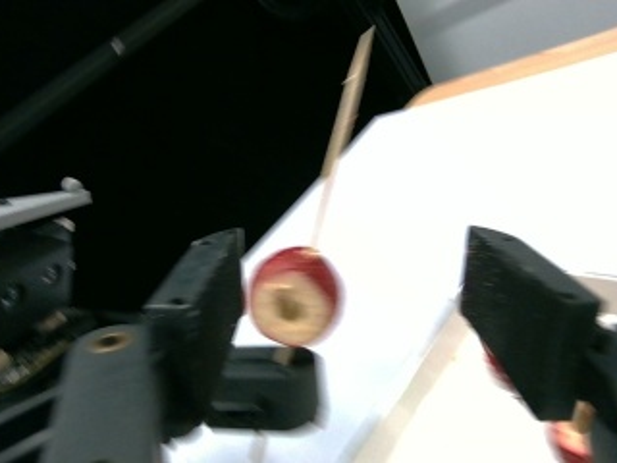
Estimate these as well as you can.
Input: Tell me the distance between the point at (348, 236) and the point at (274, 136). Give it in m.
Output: 1.145 metres
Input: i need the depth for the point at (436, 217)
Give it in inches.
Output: 12.7 inches
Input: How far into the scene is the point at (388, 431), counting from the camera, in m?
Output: 0.193 metres
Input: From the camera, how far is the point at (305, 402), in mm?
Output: 132 millimetres
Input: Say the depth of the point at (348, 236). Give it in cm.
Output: 39.7 centimetres
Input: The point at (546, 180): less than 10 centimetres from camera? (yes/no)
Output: no
